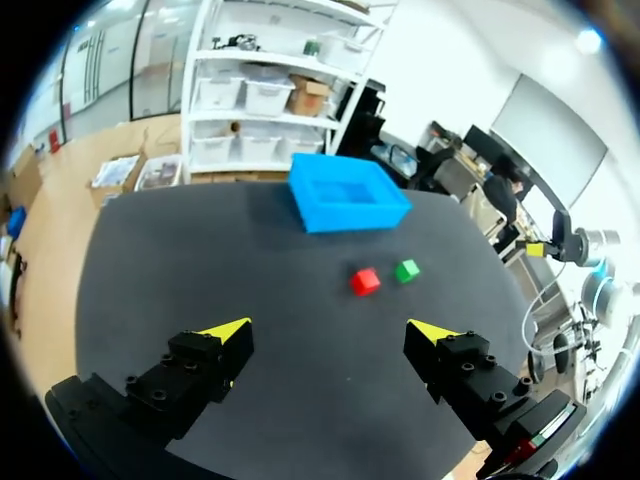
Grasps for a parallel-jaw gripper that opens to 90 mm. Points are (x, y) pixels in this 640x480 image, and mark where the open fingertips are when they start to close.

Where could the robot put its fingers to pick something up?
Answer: [[341, 280], [382, 289]]

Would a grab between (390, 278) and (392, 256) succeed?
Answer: No

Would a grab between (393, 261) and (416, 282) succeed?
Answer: Yes

